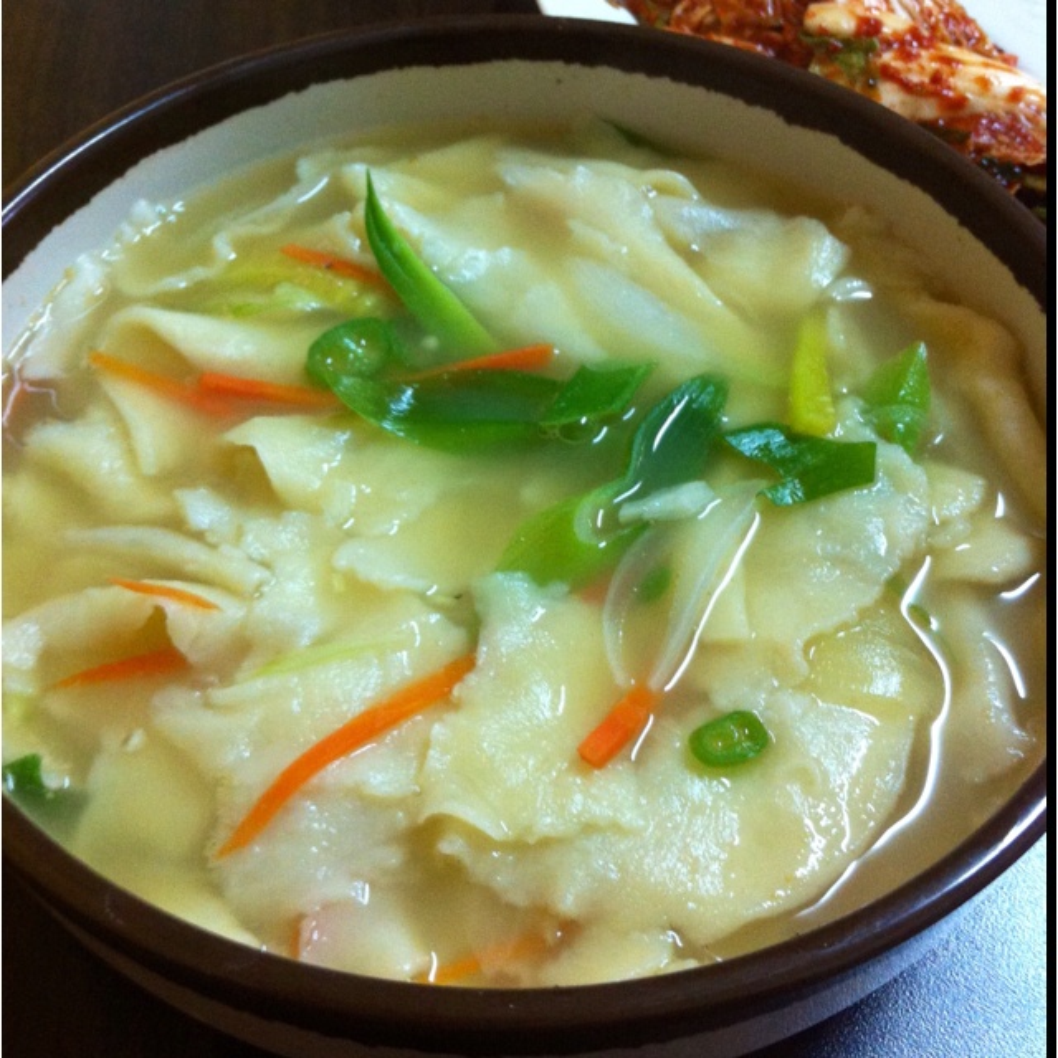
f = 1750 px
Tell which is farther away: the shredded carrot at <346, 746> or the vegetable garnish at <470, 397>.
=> the vegetable garnish
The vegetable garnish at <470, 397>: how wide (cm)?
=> approx. 1.4 cm
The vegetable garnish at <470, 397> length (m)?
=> approx. 0.054 m
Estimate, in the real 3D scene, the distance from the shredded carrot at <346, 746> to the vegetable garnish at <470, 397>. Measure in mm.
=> approx. 72 mm
